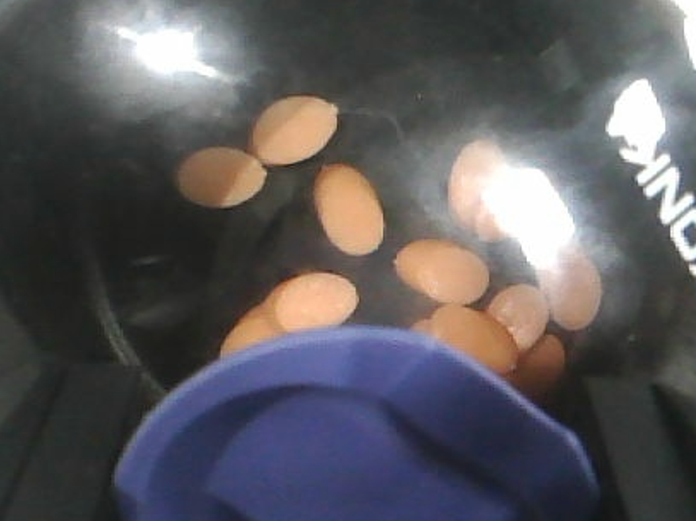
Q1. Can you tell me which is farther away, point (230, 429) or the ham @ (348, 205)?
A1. Out of point (230, 429) and the ham @ (348, 205), the one further from the camera is the ham @ (348, 205).

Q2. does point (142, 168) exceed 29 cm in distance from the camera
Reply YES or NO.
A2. NO

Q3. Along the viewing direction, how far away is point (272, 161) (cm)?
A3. Measured from the camera, point (272, 161) is 22.6 cm away.

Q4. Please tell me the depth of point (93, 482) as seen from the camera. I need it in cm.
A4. Looking through the camera, point (93, 482) is about 8.8 cm away.

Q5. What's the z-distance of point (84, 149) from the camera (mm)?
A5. The distance from the camera to point (84, 149) is 206 mm.

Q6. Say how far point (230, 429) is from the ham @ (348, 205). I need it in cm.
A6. The distance of point (230, 429) from the ham @ (348, 205) is about 14.3 cm.

